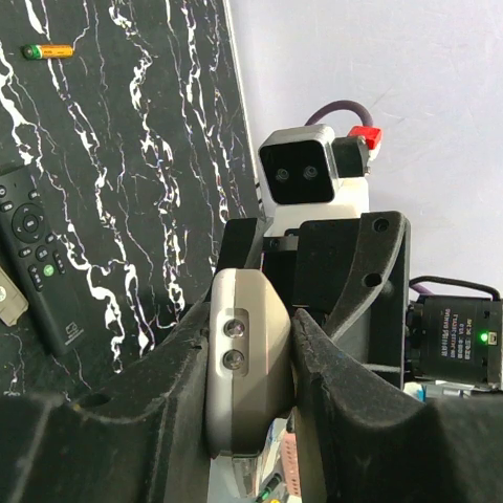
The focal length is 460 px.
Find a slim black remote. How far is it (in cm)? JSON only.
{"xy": [11, 196], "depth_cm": 32.1}
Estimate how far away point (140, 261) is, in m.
0.482
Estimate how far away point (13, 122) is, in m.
0.335
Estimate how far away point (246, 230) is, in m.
0.256
